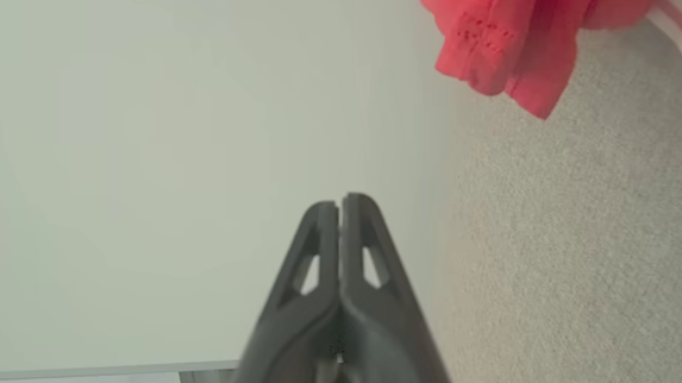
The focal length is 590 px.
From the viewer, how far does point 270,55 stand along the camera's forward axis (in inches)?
30.26

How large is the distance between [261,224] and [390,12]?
377mm

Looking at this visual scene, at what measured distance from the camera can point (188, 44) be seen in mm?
753

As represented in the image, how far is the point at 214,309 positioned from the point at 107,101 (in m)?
0.397

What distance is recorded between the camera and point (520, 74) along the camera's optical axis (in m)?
0.166

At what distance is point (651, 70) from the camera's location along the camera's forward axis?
19.7cm

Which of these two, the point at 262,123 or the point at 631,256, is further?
the point at 262,123

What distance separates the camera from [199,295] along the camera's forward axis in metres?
0.976

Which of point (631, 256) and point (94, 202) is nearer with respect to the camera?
point (631, 256)

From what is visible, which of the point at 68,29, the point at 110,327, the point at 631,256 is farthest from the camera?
the point at 110,327

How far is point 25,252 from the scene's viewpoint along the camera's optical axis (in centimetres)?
89.6

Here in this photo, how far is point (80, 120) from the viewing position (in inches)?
31.14

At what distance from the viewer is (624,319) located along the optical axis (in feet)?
0.740

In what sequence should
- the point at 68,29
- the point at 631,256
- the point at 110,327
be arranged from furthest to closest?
1. the point at 110,327
2. the point at 68,29
3. the point at 631,256

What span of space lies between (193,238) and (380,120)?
0.345 m

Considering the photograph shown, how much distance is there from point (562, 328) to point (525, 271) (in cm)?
4.6

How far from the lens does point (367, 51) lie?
0.776 metres

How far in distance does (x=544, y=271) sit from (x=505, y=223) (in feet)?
0.179

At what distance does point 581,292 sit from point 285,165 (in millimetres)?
637

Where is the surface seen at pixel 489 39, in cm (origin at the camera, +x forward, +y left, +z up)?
(14.9, -3.8, 3.9)

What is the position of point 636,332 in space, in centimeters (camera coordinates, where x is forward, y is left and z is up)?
(21.9, -10.9, -5.2)

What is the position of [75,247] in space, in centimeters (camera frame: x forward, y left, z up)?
(89.9, 40.9, -8.7)

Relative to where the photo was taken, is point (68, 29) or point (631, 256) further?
point (68, 29)
